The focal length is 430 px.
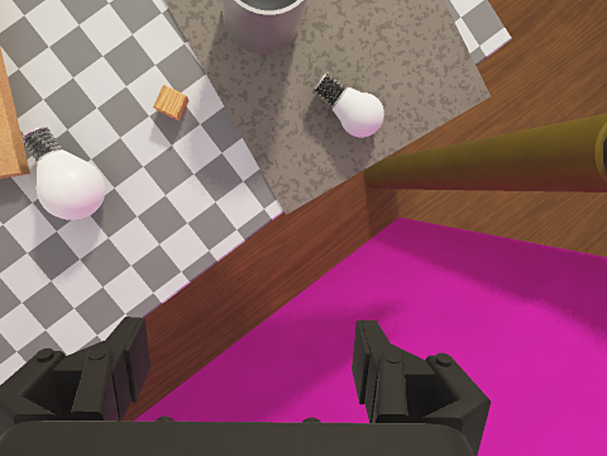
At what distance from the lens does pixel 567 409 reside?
44.7 cm

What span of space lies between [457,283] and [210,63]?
0.59 metres

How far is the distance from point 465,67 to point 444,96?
0.125 feet

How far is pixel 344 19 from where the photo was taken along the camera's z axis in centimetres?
43.9

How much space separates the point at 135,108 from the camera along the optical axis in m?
0.42

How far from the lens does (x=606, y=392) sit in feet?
1.44

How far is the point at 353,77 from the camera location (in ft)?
1.46

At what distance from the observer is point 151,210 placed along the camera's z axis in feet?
1.42

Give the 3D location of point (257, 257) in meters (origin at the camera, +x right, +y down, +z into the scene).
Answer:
(-0.143, 0.091, 1.332)

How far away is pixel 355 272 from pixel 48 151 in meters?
0.91

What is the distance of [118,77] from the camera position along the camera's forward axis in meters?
0.42

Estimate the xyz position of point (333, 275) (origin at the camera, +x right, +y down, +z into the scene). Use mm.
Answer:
(88, 141, 1301)

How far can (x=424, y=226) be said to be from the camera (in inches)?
45.91

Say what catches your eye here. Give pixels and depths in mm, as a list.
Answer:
- cube (171, 103): 404 mm
- bulb (352, 107): 411 mm
